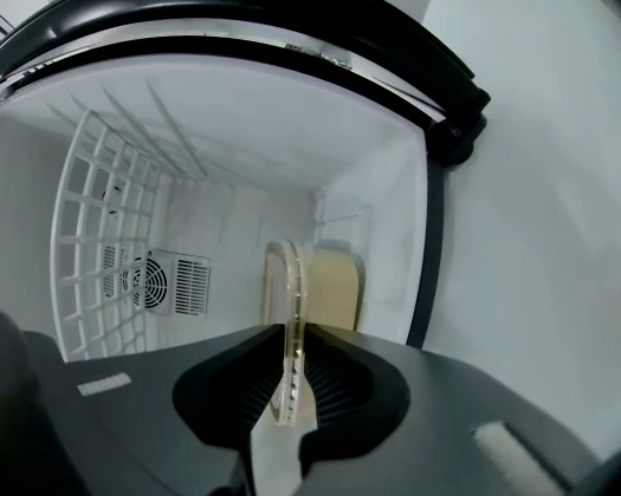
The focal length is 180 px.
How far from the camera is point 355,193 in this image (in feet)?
0.552

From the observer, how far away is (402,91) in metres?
0.081

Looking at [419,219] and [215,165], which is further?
[215,165]

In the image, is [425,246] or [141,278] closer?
[425,246]

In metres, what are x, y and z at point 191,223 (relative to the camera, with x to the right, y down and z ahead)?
(-0.179, -0.035, 0.233)

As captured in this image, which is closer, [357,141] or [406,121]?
[406,121]

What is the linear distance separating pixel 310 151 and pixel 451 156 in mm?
112

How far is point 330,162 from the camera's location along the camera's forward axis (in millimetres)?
156

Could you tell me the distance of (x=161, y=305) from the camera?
221mm

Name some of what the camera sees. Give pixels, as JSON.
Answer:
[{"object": "container", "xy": [328, 282]}]

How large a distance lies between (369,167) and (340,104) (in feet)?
0.225

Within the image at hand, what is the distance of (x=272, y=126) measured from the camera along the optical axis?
11.0cm

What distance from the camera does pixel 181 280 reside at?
0.233 metres

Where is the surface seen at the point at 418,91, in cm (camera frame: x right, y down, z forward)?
(6.8, -9.3, 7.7)

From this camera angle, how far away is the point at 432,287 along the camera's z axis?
0.360 feet

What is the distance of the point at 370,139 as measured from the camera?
11.5 centimetres

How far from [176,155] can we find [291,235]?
18.9 cm

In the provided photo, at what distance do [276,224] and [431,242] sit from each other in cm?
21.1
